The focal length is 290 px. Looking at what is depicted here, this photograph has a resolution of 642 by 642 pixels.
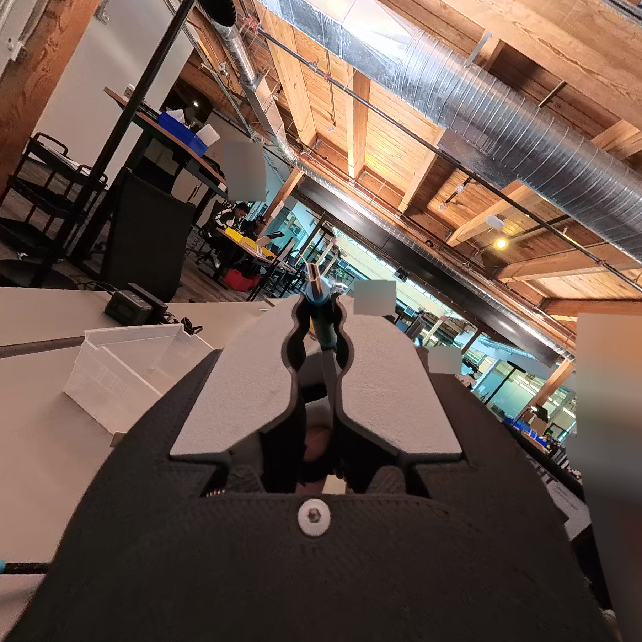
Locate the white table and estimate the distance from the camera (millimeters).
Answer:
(26,439), 331 millimeters

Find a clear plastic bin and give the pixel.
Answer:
(129, 365)

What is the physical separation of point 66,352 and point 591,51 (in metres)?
2.66

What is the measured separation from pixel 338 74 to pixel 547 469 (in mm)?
4956

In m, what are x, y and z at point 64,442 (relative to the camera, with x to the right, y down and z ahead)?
(-0.315, 0.148, 0.354)

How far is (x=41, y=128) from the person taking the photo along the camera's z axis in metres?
3.61

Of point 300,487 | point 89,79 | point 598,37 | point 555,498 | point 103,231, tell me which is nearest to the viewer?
point 300,487

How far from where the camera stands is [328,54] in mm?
3678

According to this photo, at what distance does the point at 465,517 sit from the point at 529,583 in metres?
0.01

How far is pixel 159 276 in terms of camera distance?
3.647 feet

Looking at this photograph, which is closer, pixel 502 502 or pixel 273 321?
pixel 502 502

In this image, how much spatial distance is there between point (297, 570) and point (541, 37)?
2.62m

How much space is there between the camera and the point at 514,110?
1922 millimetres

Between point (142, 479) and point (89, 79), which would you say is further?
point (89, 79)

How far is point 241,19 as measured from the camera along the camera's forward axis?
11.364 ft

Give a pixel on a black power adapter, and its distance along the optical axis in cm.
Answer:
(129,306), 63.9 cm

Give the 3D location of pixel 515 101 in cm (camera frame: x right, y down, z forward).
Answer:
(131.8, -149.6, 192.1)

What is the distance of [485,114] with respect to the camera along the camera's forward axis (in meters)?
1.98

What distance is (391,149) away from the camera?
4.81 meters

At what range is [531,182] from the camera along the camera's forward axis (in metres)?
2.20
